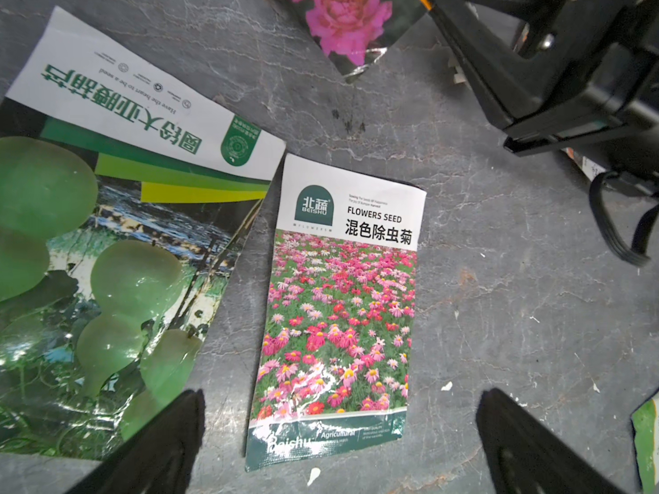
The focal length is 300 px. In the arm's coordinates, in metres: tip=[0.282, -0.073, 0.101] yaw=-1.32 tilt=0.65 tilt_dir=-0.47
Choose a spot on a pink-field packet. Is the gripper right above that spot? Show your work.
Pink-field packet: pixel (331, 379)
Where the gripper would land: (271, 322)
Offset right in the picture ≈ 0.039 m
Offset up in the picture ≈ -0.040 m
Picture right, in the arm's axes = (cos(yaw), sin(yaw)) = (cos(-1.32), sin(-1.32)) = (0.248, -0.969)
Picture up, in the arm's axes = (-sin(yaw), cos(yaw)) = (0.969, 0.248)
Move = offset right × picture right + offset up × picture up = 0.039 × (0.248, -0.969) + (-0.040) × (0.969, 0.248) = (-0.029, -0.048) m
Target = tip + move = (0.282, -0.073) + (-0.029, -0.048) = (0.253, -0.121) m
Length of the move = √((-0.029)² + (-0.048)²) = 0.056 m
Lined up (within 0.02 m)? 0.056 ≥ 0.02, so no
